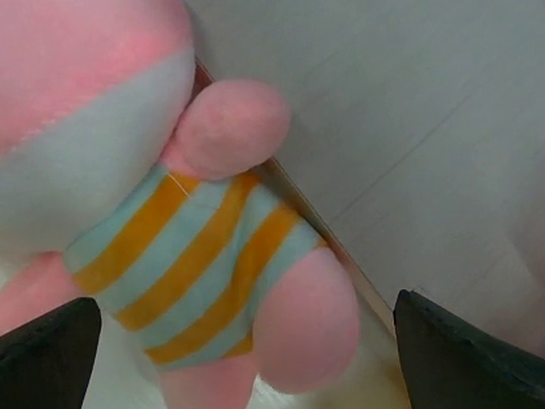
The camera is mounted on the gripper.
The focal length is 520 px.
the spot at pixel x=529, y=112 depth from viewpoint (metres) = 0.205
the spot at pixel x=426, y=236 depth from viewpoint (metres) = 0.190
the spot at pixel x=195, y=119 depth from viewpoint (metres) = 0.144
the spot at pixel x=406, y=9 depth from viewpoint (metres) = 0.189
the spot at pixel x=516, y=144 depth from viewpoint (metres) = 0.202
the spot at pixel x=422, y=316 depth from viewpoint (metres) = 0.122
